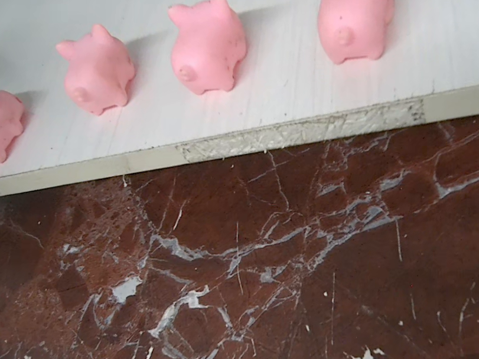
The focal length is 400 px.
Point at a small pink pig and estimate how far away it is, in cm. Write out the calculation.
Location: (355, 15)
Edge pixels: (320, 5), (394, 0)
Apparent size = √((394 − 320)² + (5 − 0)²) = 74 px
Physical size ≈ 3.0 cm
Depth = focal length × physical size / apparent size = 400 × 3.0 / 74 = 16.2 cm
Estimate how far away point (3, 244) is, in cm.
31.3
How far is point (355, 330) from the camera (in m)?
0.196
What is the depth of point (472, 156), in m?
0.213
